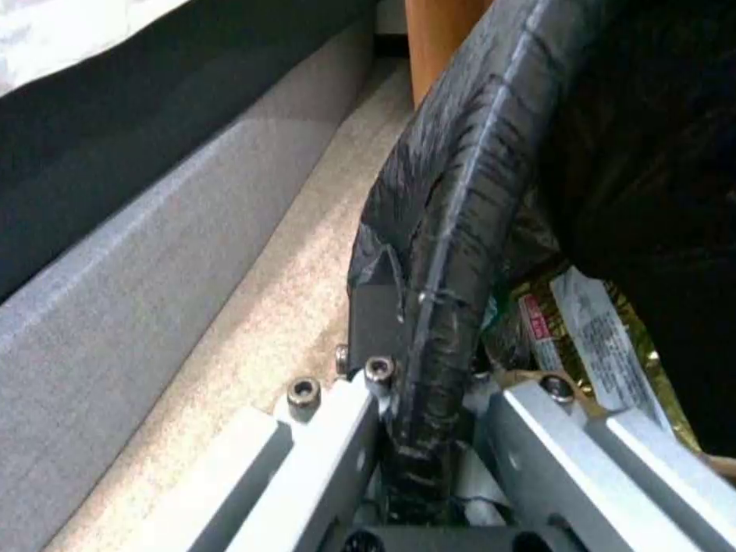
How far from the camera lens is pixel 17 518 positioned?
384mm

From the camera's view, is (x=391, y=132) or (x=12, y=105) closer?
(x=12, y=105)

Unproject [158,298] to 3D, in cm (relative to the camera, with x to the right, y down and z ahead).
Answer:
(-27.1, 2.2, 48.5)

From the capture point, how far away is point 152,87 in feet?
1.437

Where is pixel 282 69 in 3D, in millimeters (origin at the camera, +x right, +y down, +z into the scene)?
(-137, -250, 609)

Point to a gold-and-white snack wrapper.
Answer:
[593, 331]

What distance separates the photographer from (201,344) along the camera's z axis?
557 mm

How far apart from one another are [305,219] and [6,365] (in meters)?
0.439

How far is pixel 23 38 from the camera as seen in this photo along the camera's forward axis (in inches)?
12.47

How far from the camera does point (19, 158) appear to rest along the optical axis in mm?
353

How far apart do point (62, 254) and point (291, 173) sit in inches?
15.09

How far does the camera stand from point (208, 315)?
56.9 cm

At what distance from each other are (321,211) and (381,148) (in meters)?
0.188

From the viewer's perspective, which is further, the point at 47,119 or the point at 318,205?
the point at 318,205

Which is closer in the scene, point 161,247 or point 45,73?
point 45,73

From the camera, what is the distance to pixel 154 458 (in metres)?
0.459

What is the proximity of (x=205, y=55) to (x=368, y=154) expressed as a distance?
38.2cm

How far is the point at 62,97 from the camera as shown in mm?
367
